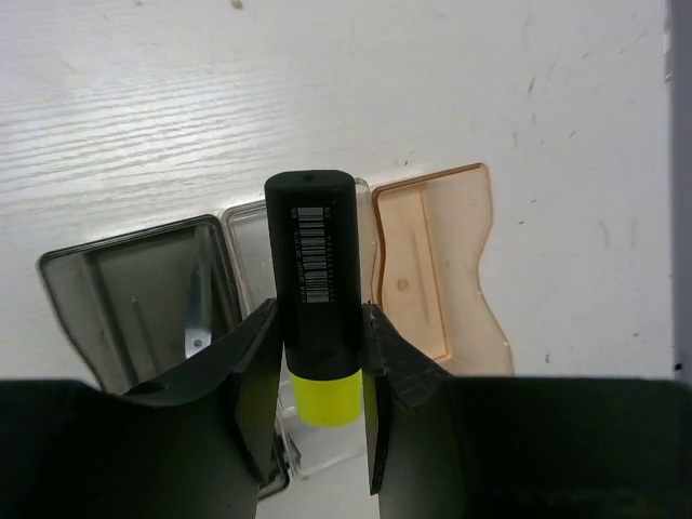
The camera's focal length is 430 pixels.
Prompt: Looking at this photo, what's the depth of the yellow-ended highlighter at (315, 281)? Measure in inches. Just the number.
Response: 5.1

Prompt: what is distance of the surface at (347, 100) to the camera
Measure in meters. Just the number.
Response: 0.286

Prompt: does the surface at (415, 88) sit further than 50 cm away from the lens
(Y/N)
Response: N

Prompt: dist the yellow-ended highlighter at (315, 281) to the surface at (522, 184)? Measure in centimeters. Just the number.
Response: 28.2

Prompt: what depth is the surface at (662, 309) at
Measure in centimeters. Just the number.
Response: 43.7

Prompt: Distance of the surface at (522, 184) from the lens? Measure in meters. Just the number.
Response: 0.349

